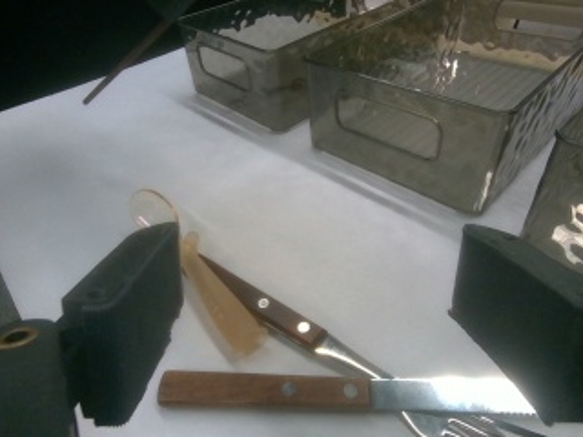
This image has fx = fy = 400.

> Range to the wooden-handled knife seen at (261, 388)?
Approx. 7.1 inches
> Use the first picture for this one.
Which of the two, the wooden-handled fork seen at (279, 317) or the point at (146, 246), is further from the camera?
The wooden-handled fork seen at (279, 317)
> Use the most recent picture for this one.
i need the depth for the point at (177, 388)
Approx. 7.2 inches
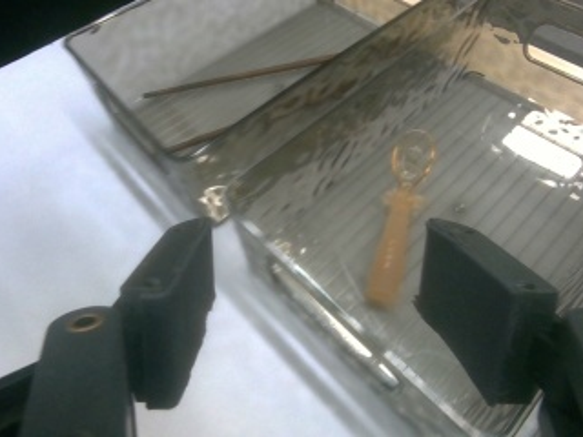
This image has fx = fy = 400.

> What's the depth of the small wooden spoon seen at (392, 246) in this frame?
Approx. 9.8 inches
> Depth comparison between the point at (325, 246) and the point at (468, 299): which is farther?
The point at (325, 246)
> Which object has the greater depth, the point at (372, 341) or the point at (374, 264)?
The point at (374, 264)
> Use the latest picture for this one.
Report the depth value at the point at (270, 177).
Approx. 8.6 inches
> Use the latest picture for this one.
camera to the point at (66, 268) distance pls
Approx. 10.4 inches
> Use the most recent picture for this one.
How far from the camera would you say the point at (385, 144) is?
Approx. 11.9 inches
